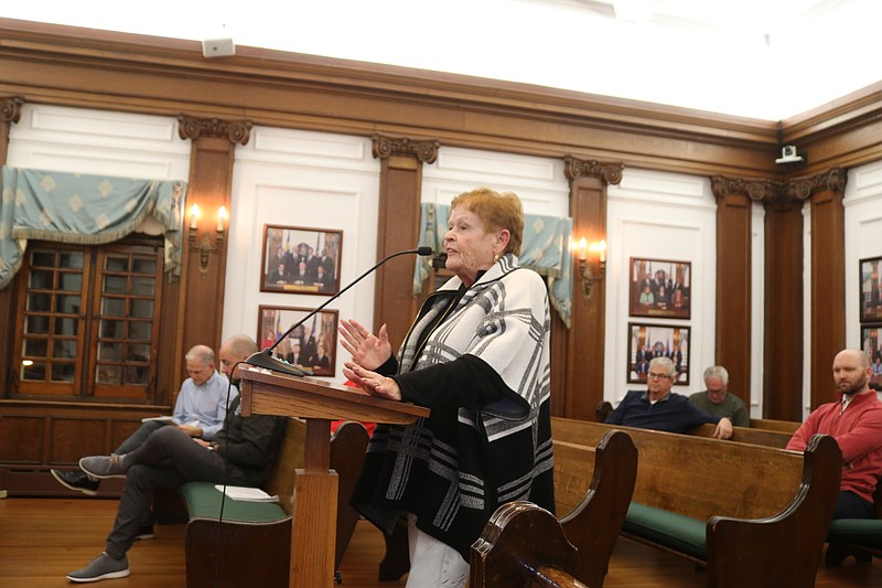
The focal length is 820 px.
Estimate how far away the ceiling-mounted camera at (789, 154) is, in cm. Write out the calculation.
Opposite edges: (775, 161), (804, 159)
True size: about 34.3 cm
Size in the image = sqrt((804 - 775)^2 + (161 - 159)^2) = 29 px
Depth = focal length * true size / size in the image = 820 * 34.3 / 29 = 969.9 cm
